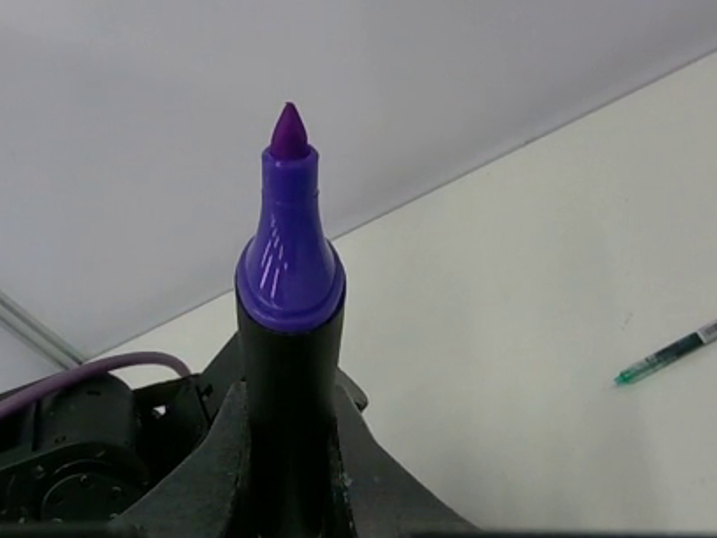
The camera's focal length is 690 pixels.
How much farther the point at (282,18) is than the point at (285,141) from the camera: 24 in.
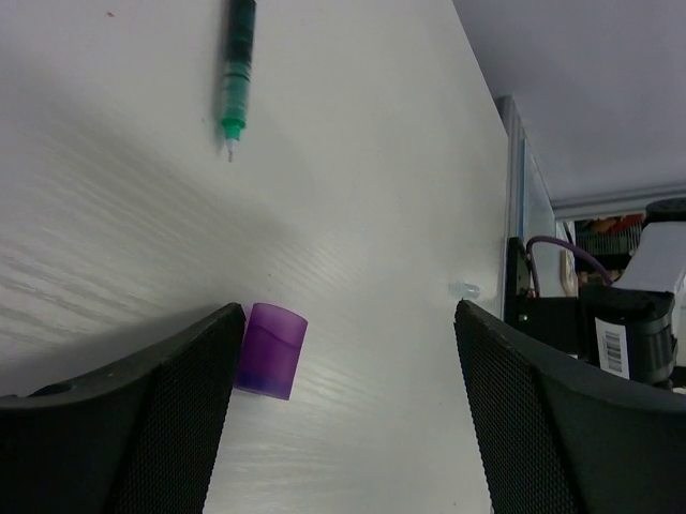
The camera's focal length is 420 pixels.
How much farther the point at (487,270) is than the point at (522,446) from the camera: 13 in.
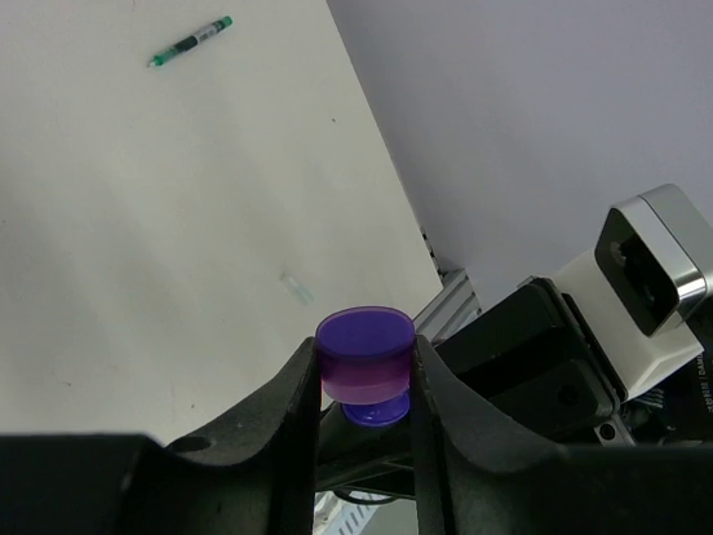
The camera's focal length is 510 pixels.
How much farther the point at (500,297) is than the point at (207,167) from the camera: 12 in.
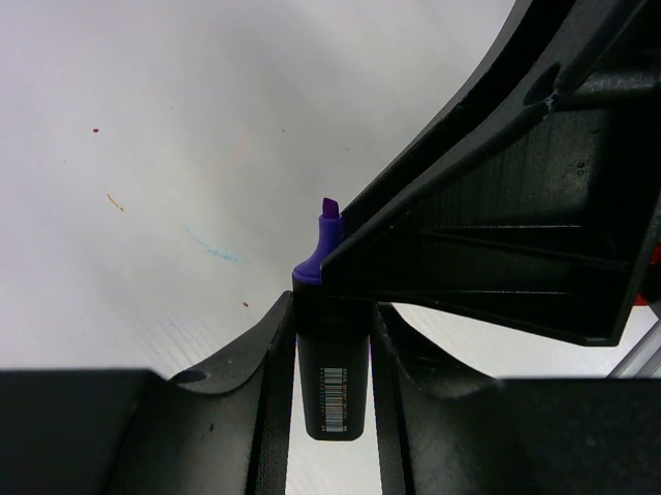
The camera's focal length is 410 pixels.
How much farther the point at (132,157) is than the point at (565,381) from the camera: 8 in.
